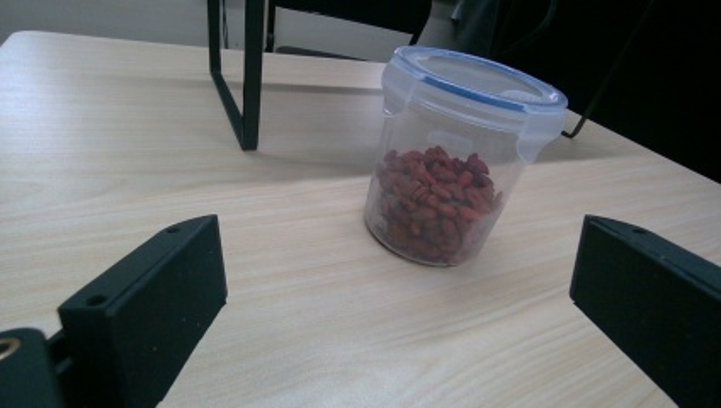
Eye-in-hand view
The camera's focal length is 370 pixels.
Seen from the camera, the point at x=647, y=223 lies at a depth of 43 centimetres.
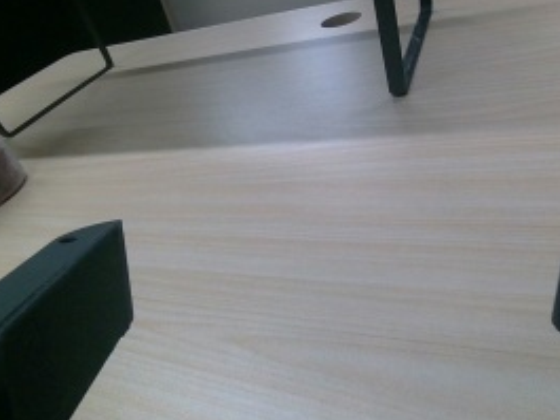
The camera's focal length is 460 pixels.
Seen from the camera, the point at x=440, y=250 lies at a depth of 26 centimetres.
